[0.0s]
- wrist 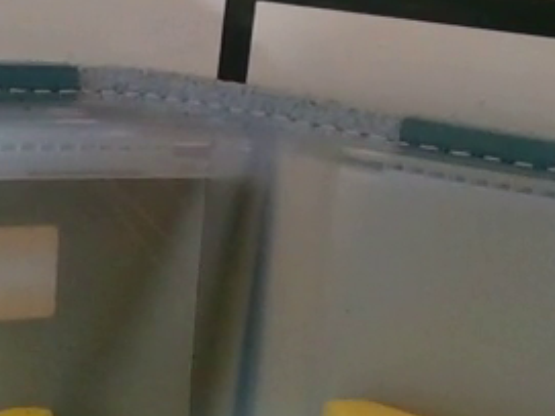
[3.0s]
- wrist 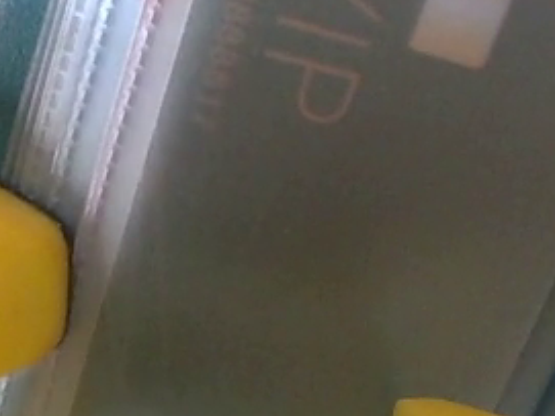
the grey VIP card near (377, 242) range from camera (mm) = 91
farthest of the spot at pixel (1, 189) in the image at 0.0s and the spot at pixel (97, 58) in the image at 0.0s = spot at pixel (97, 58) in the image at 0.0s
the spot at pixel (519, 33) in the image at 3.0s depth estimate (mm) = 85
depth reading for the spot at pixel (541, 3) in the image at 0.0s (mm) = 85
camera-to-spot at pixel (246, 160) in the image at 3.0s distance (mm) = 84
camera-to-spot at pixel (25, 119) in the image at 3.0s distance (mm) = 84
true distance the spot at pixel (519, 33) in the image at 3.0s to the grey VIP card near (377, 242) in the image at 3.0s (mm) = 26
